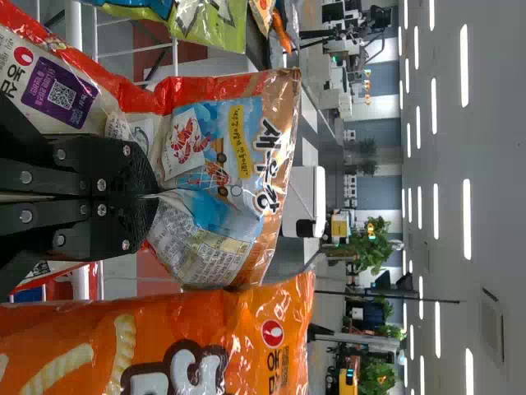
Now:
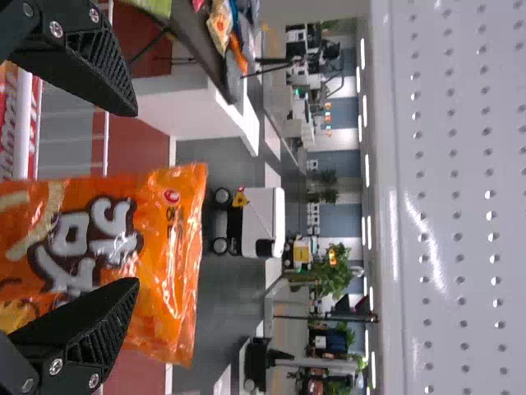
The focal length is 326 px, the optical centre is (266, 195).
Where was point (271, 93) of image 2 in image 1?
[307, 63]
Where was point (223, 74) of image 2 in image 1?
[267, 57]
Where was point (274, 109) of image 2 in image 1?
[311, 80]
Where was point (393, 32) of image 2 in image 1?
out of view
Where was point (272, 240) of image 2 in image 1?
[313, 221]
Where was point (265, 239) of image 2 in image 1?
[305, 220]
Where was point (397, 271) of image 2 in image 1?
out of view
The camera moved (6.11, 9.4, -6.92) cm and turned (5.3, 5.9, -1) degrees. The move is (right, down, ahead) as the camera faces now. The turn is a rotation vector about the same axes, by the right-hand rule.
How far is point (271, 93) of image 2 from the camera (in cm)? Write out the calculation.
In image 1: (307, 63)
Lens distortion: small
Corrected for the turn = (307, 63) rotated by (-5.3, -5.9, 1) degrees = (274, 98)
Disparity in y = 98 − 93 = 5 px, too small to triangulate
Estimated depth ≈ 605.6 cm
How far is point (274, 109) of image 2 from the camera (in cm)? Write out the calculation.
In image 1: (311, 80)
Lens distortion: small
Corrected for the turn = (311, 80) rotated by (-5.3, -5.9, 1) degrees = (278, 114)
Disparity in y = 114 − 109 = 5 px, too small to triangulate
Estimated depth ≈ 614.7 cm
